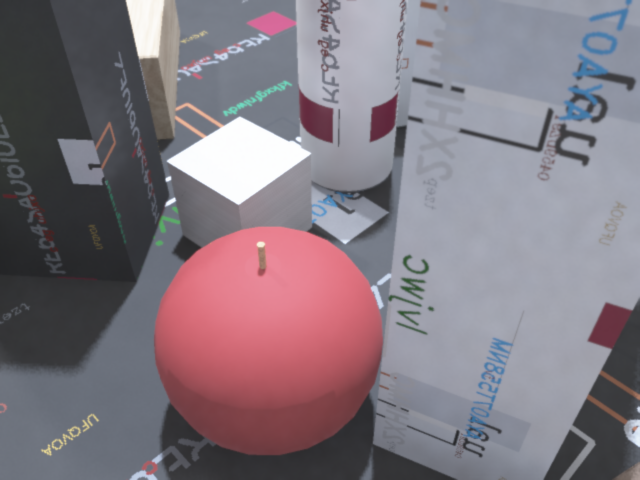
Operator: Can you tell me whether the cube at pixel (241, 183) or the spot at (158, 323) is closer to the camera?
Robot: the spot at (158, 323)
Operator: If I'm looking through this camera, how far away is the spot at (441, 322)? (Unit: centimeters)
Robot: about 18.6 cm
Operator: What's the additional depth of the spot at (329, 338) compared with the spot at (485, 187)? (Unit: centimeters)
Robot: about 5.7 cm
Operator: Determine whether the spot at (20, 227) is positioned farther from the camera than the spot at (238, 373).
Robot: yes
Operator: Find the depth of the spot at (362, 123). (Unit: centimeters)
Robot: about 32.3 cm
